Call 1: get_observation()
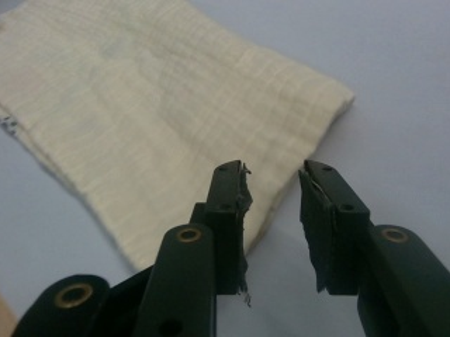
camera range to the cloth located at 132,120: 0.188 meters.
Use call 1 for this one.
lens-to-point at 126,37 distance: 0.236 meters.
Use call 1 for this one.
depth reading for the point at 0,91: 0.222 meters.
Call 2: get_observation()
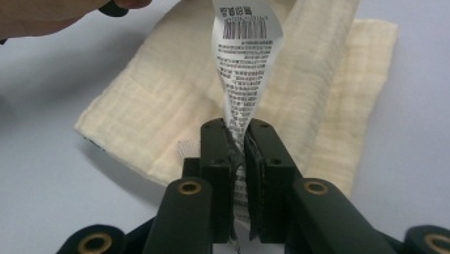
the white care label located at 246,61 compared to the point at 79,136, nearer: The white care label located at 246,61.
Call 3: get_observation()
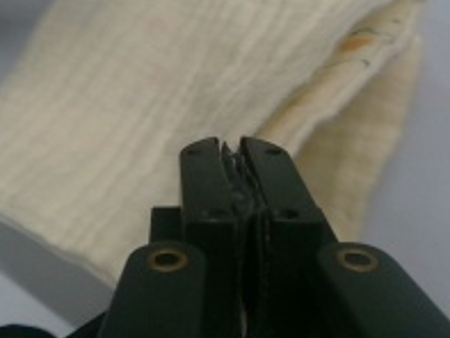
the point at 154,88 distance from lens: 0.174 meters.
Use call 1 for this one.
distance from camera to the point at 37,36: 0.261 meters.
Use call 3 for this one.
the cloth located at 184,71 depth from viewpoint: 0.175 meters.
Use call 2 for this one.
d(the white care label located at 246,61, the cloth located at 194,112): 0.055 meters.
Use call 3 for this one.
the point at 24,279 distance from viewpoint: 0.168 meters.
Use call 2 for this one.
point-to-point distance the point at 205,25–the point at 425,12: 0.139 meters.
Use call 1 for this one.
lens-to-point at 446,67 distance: 0.172 meters.
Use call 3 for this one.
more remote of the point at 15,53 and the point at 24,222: The point at 15,53.
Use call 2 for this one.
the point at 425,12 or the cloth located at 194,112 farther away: The point at 425,12.
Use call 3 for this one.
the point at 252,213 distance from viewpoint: 0.088 meters.
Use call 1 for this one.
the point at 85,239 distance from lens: 0.149 meters.
